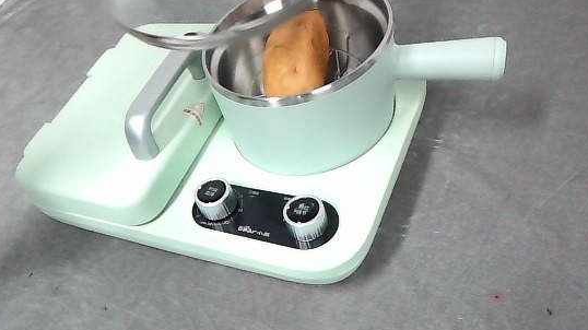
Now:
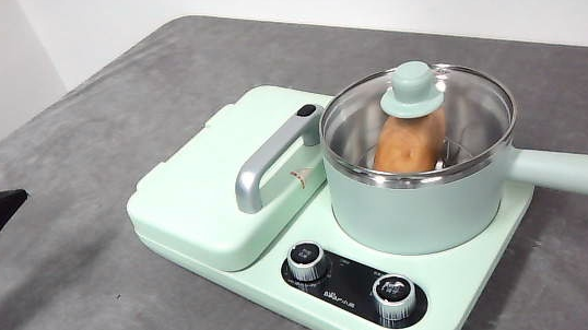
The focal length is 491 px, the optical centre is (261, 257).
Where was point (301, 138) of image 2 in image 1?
[187, 71]
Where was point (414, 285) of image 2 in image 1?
[323, 202]
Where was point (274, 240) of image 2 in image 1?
[181, 184]
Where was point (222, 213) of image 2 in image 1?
[119, 165]
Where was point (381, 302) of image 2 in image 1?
[294, 225]
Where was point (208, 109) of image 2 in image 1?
[93, 61]
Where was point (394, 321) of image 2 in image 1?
[309, 242]
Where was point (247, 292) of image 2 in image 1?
[162, 243]
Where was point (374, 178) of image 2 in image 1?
[266, 99]
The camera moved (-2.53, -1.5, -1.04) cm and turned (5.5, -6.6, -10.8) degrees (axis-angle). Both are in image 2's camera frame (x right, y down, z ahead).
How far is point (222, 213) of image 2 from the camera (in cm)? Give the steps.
Same point in image 1: (119, 165)
Lens distortion: small
Without the rotation = (119, 165) rotated by (-5.5, 6.6, 10.8) degrees = (194, 196)
Shift in x = 194 - 222 = -28 px
Pixels from centre = 194 - 261 = -67 px
Depth = (focal length · move right - pixels from centre · move ahead) / shift = (491 · (-2.53) - (-67) · (-1.04)) / (-28) = (-1242.23 - 69.68) / (-28) = -1311.91 / (-28) = 46.9 cm
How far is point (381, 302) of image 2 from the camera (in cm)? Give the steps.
Same point in image 1: (294, 225)
Lens distortion: small
Without the rotation = (294, 225) rotated by (-5.5, 6.6, 10.8) degrees = (352, 284)
Shift in x = 352 - 381 = -29 px
Pixels from centre = 352 - 261 = 91 px
Depth = (focal length · move right - pixels from centre · move ahead) / shift = (491 · (-2.53) - 91 · (-1.04)) / (-29) = (-1242.23 - (-94.64)) / (-29) = -1147.59 / (-29) = 39.6 cm
